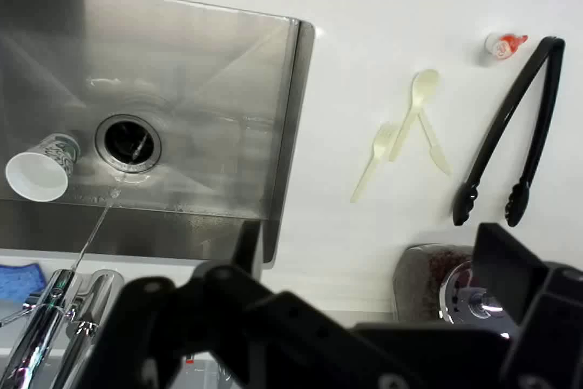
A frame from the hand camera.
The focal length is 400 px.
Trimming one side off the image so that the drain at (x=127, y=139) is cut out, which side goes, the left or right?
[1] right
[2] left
[2]
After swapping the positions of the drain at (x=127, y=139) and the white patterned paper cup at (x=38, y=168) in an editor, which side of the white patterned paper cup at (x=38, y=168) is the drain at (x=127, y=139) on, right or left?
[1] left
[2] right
[1]
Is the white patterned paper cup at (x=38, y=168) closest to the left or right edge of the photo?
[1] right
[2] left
[2]
